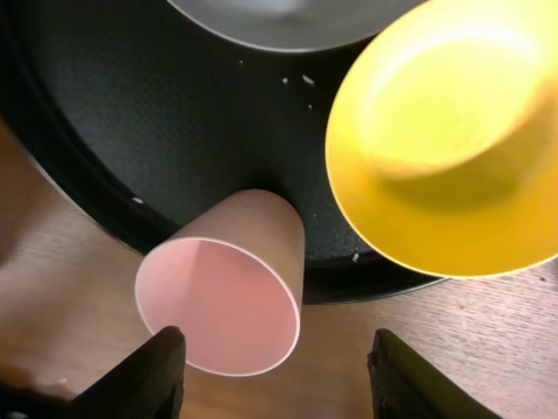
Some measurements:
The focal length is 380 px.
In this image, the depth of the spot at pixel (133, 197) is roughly 251 millimeters.
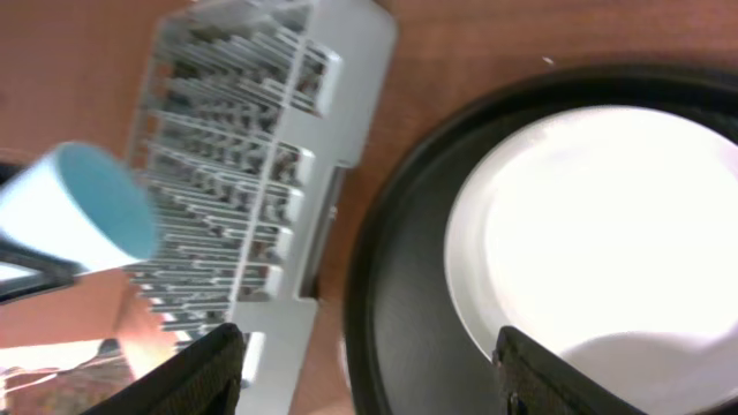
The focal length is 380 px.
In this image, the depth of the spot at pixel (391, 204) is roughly 358 millimeters.
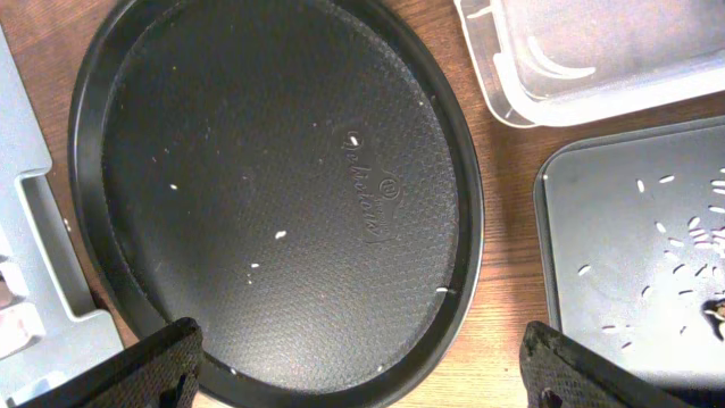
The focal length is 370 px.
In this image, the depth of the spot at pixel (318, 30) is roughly 243 millimeters.
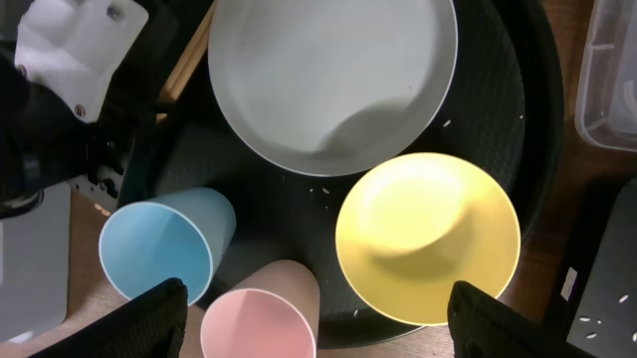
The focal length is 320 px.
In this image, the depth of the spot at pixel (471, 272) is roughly 239 millimeters.
